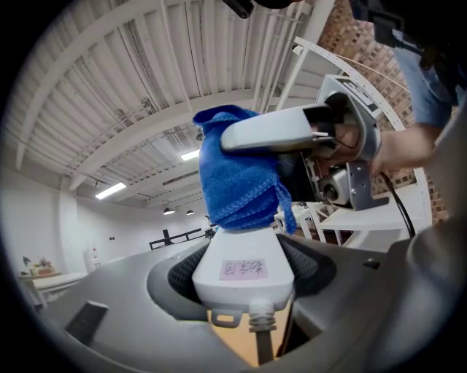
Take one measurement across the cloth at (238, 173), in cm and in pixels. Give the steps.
Physical size ≈ 7.4 cm
Endpoints: (201, 182), (275, 165)
Apparent size = √((275 − 201)² + (182 − 165)²) = 76 px
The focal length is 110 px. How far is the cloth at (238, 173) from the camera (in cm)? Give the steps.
Depth = focal length × physical size ÷ apparent size = 110 × 7.4 ÷ 76 = 10.7 cm
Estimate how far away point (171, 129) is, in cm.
179.5
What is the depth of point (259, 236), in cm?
7.2
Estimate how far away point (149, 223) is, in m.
3.48
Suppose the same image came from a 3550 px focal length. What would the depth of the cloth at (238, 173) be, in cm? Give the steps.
Depth = focal length × physical size ÷ apparent size = 3550 × 7.4 ÷ 76 = 345.7 cm
